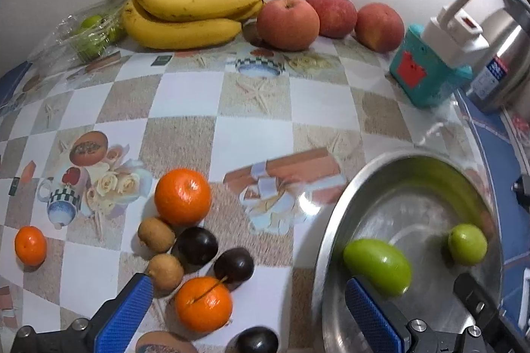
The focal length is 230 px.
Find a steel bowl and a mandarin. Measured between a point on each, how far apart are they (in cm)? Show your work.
Steel bowl: at (405, 199), depth ≈ 17.5 cm
Mandarin: at (183, 194), depth ≈ 14.3 cm
Difference in the image plane ≈ 18.4 cm
Depth difference = 17.5 − 14.3 = 3.2 cm
Straight-line distance = √(difference in the image plane² + depth difference²) = √(18.4² + 3.2²) = 18.7 cm
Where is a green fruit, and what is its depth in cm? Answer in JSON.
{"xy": [378, 260], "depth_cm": 13.3}
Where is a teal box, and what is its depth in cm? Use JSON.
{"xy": [413, 59], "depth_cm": 17.5}
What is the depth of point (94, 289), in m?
0.153
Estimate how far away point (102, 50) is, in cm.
23.1
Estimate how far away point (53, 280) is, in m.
0.153
